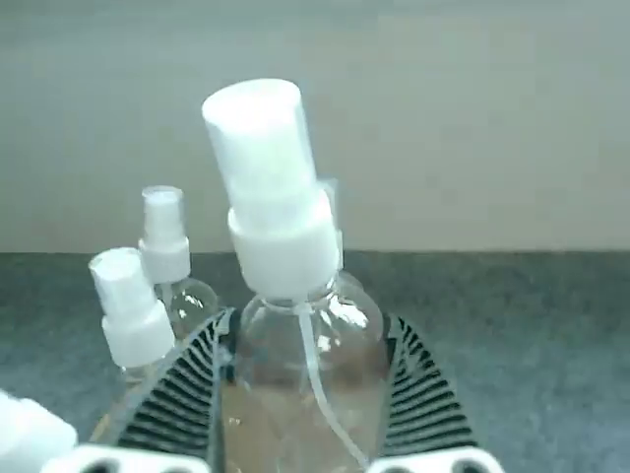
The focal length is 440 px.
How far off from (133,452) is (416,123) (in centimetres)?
31.3

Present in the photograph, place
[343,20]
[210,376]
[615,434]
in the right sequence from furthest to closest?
[343,20] → [615,434] → [210,376]

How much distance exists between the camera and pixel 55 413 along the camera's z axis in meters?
0.284

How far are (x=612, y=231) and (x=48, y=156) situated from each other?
502 mm

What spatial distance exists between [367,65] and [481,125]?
0.097m

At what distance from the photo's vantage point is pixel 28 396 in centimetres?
29.9

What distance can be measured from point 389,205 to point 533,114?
0.127 meters

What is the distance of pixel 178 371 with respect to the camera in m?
0.096

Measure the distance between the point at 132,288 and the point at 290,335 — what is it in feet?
0.253

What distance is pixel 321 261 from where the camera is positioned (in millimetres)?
97

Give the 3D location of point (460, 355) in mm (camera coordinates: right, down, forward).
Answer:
(85, 75, 283)

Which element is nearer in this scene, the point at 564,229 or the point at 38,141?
the point at 564,229

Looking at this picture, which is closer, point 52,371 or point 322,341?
point 322,341

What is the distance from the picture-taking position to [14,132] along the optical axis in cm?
41.6

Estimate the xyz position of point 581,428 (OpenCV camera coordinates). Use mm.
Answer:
(132, 99, 229)

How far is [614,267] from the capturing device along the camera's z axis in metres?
0.343

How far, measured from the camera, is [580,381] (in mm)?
255

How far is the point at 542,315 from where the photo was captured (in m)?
0.306

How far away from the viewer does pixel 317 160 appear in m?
0.373

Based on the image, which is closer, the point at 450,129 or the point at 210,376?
the point at 210,376

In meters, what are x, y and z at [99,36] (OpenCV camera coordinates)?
(-0.181, -0.160, 0.356)

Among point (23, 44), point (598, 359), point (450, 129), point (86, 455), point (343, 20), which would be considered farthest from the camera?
point (23, 44)

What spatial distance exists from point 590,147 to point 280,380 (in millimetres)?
317
